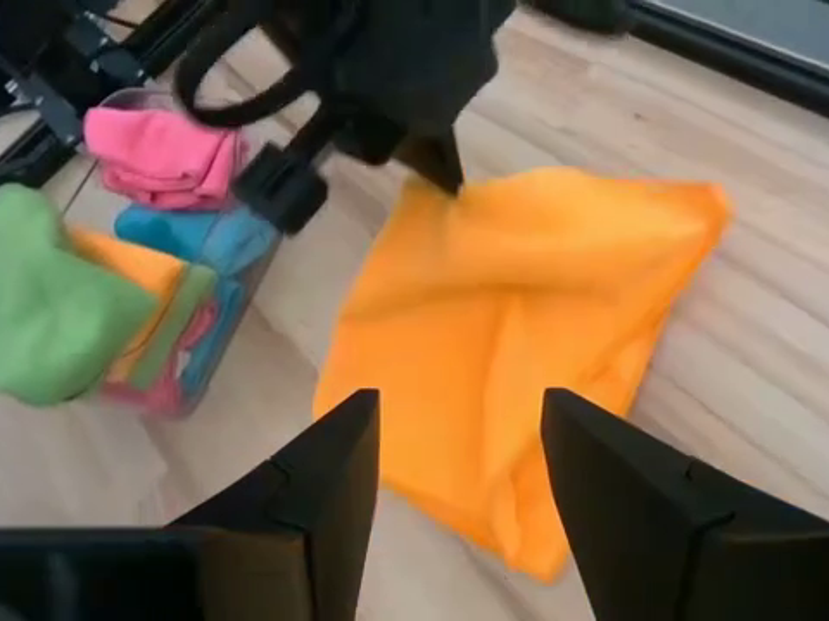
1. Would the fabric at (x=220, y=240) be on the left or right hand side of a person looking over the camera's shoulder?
left
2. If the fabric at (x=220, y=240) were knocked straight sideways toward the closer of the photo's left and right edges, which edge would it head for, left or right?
left
